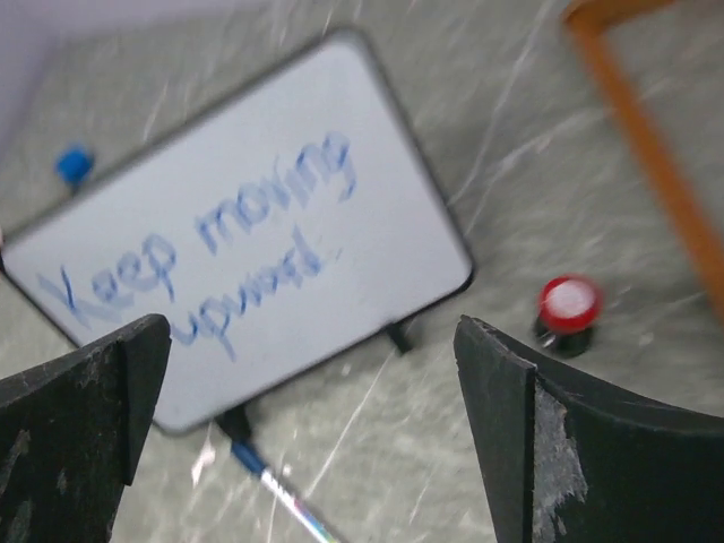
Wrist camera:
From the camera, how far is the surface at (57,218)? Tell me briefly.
That's 321 millimeters.

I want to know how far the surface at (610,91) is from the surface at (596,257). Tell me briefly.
145 millimeters or so.

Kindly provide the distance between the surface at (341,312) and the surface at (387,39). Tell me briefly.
About 352 millimeters apart.

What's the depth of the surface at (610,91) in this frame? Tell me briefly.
423 millimeters from the camera.

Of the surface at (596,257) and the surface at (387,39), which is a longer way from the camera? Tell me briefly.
The surface at (387,39) is the more distant one.

